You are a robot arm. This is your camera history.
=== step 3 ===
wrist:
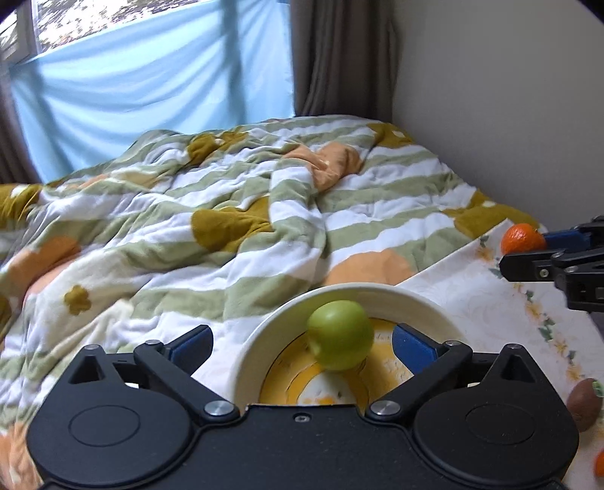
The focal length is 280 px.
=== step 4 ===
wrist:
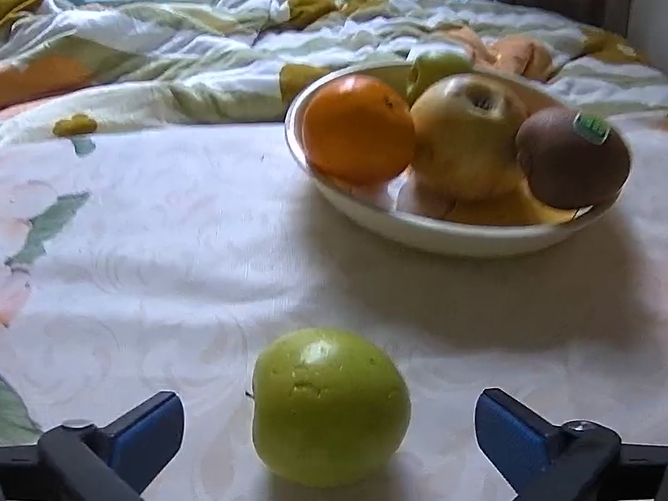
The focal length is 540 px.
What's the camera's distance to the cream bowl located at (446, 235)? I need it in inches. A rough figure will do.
9in
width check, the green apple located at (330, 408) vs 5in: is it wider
No
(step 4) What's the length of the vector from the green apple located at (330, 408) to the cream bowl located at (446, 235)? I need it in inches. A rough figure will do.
4in
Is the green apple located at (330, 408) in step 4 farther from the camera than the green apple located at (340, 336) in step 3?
No
